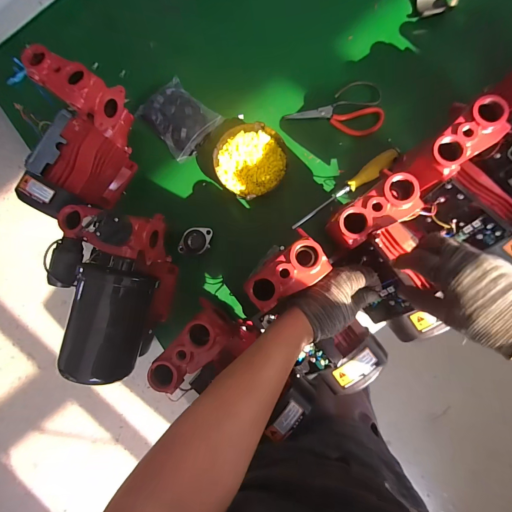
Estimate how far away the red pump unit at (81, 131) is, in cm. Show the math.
Edge pixels: (55, 53), (55, 217)
Actual size across the line of sight ≈ 30.2 cm
Size in pixels = 217 − 53 = 164 px
Focal length ≈ 280 px
Distance from the camera = focal length × actual size ÷ size in pixels = 280 × 30.2 ÷ 164 = 51.6 cm
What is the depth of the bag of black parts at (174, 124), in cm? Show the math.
Edge pixels: (152, 94), (200, 143)
Actual size across the line of sight ≈ 14.1 cm
Size in pixels = √((200 − 152)² + (143 − 94)²) = 69 px
Distance from the camera = focal length × actual size ÷ size in pixels = 280 × 14.1 ÷ 69 = 57.2 cm
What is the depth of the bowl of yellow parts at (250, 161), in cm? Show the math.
Edge pixels: (250, 123), (249, 200)
Actual size across the line of sight ≈ 15.7 cm
Size in pixels = √((250 − 249)² + (200 − 123)²) = 77 px
Distance from the camera = focal length × actual size ÷ size in pixels = 280 × 15.7 ÷ 77 = 57.1 cm
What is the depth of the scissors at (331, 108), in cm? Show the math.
Edge pixels: (287, 119), (365, 81)
Actual size across the line of sight ≈ 17.8 cm
Size in pixels = √((365 − 287)² + (119 − 81)²) = 87 px
Distance from the camera = focal length × actual size ÷ size in pixels = 280 × 17.8 ÷ 87 = 57.3 cm
